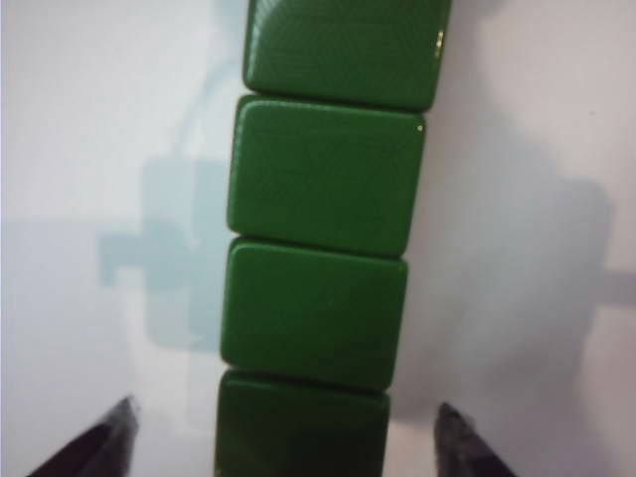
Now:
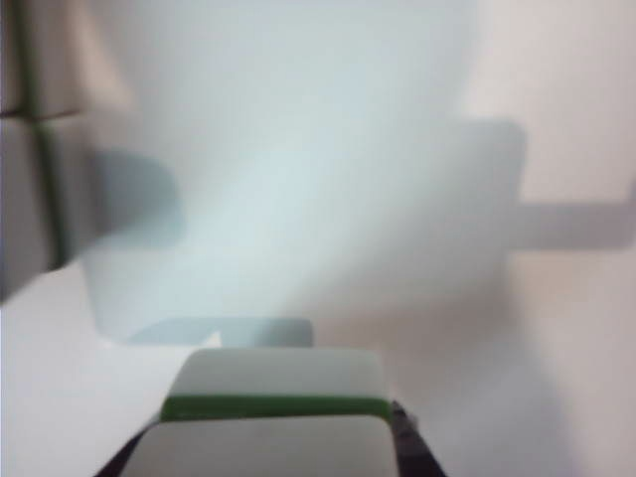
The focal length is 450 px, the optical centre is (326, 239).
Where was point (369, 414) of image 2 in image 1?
on the gripper
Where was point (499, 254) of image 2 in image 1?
out of view
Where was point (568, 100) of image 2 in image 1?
out of view
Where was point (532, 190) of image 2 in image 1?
out of view
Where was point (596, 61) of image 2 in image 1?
out of view
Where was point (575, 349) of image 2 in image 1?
out of view
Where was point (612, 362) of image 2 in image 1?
out of view
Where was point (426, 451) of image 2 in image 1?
on the gripper
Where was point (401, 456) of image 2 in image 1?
on the gripper
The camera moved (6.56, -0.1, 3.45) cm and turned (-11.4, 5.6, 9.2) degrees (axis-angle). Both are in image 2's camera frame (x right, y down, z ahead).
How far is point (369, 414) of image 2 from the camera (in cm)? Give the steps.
Match in image 1: it moves with the camera, so can't triangulate
Estimated depth ≈ 8.3 cm
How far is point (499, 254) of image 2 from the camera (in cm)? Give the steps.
Match in image 1: out of view, so can't triangulate
Estimated depth ≈ 12.6 cm
